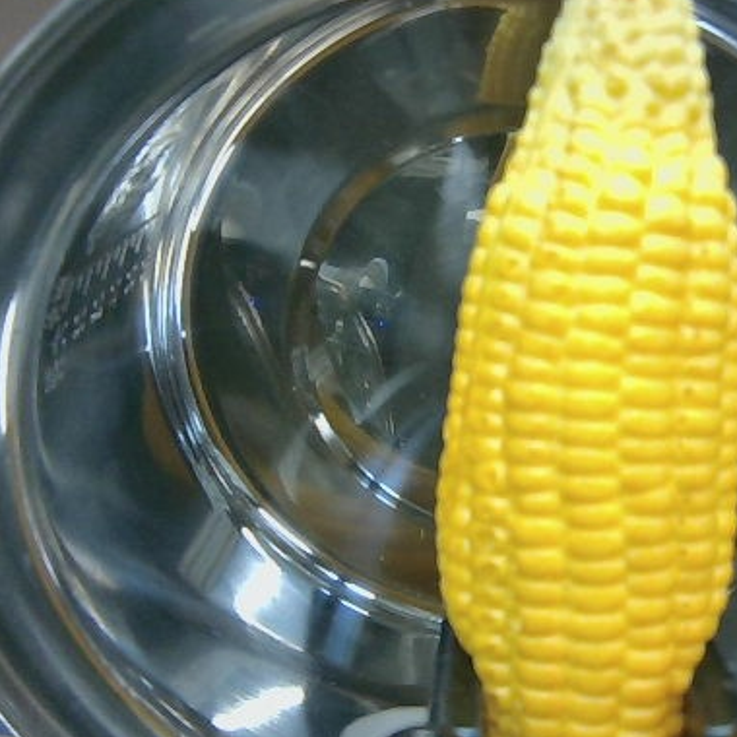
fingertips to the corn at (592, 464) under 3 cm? no
